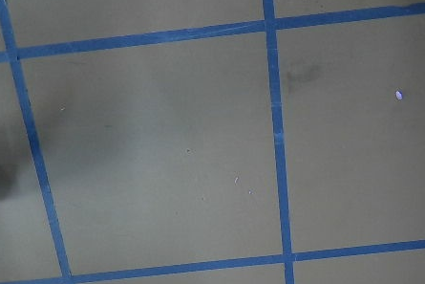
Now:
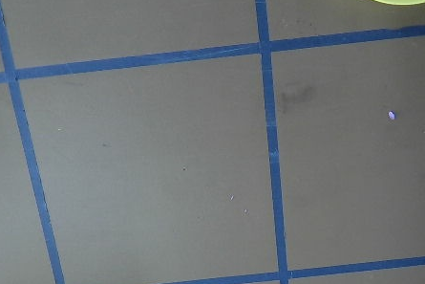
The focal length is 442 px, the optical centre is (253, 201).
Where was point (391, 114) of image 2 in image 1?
[398, 94]
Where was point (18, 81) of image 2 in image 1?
[20, 60]
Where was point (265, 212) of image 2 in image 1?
[270, 194]
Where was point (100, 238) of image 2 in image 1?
[104, 220]
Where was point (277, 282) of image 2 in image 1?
[281, 265]
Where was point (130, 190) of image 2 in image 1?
[133, 172]
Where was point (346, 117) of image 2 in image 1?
[352, 97]
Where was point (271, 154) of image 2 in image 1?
[276, 135]
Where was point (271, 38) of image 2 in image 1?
[277, 16]
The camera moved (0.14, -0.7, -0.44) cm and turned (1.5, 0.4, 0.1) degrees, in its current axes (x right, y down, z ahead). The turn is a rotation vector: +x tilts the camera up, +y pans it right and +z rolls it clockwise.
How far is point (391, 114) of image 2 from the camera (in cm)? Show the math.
Match in image 1: (398, 94)
Lens distortion: small
Without the rotation = (398, 94) rotated by (-1.5, -0.4, -0.1) degrees = (394, 106)
Disparity in y = 106 − 114 = -8 px, too small to triangulate
Depth by eye ≈ 43.7 cm
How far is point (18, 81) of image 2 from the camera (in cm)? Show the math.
Match in image 1: (20, 60)
Lens distortion: small
Without the rotation = (20, 60) rotated by (-1.5, -0.4, -0.1) degrees = (18, 73)
Disparity in y = 73 − 81 = -8 px, too small to triangulate
Depth by eye ≈ 42.1 cm
